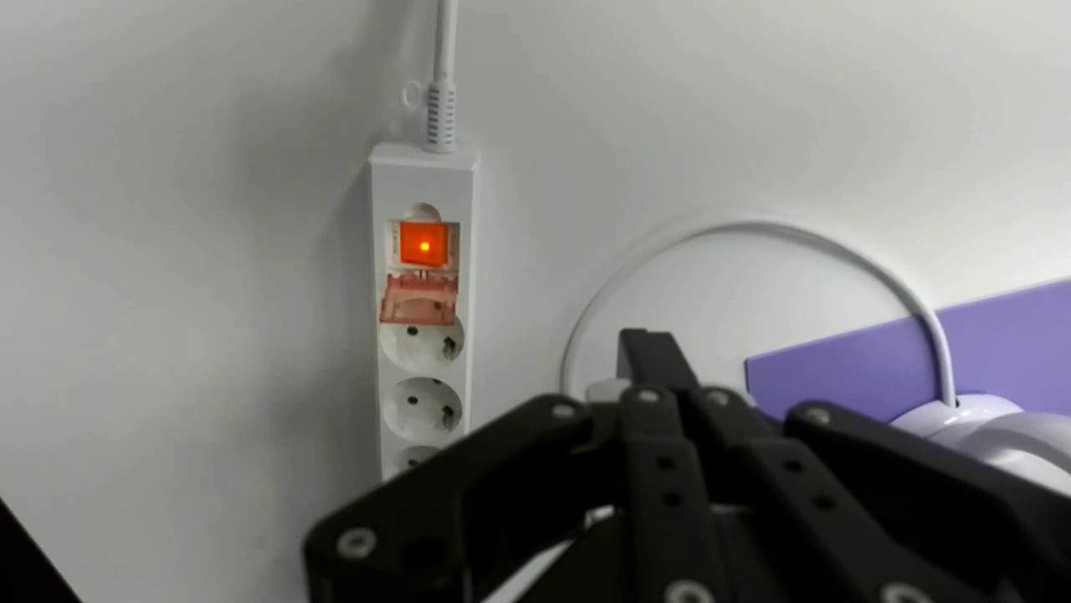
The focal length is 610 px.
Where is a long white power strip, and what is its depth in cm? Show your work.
Pixel: (425, 182)
Edge pixels: (376, 310), (474, 310)
Span in pixels = 474 − 376 = 98 px
Actual span ≈ 4.6 cm
Distance from the camera = focal length × actual span ÷ span in pixels = 610 × 4.6 ÷ 98 = 28.6 cm
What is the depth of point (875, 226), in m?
0.34
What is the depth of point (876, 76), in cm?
30.3
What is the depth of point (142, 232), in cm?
30.8
